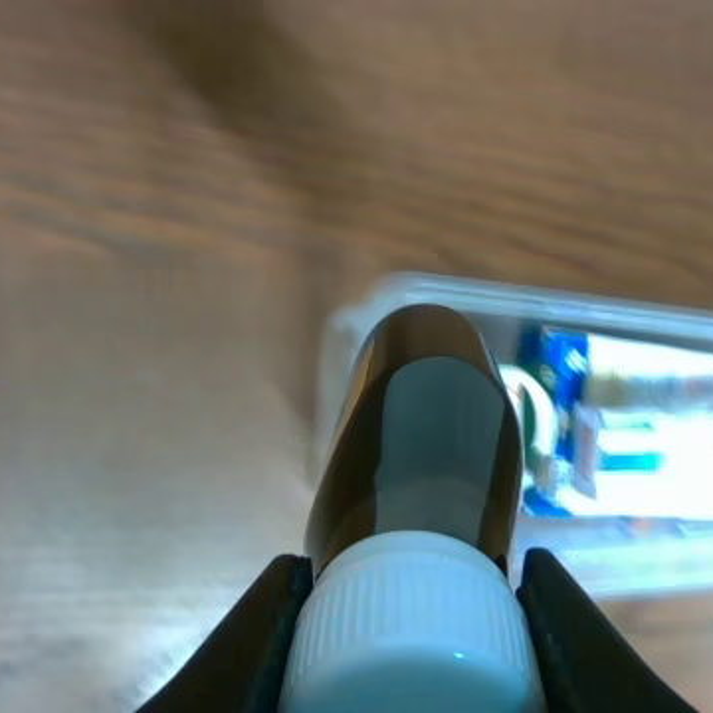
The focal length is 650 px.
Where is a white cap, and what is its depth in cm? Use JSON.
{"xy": [410, 636], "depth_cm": 6.8}
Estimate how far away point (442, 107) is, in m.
0.360
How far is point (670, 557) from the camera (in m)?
0.432
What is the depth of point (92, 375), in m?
0.300
